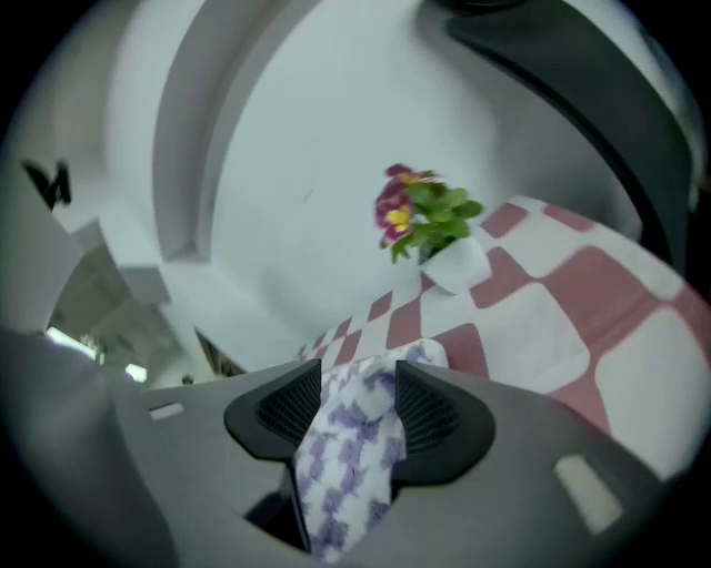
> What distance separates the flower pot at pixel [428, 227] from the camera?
Approximately 0.140 meters.
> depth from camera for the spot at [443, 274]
0.172 meters.
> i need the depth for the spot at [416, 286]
It's roughly 0.290 meters from the lens.
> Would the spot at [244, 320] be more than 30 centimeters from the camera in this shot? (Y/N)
Y
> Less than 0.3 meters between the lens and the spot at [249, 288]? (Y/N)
N
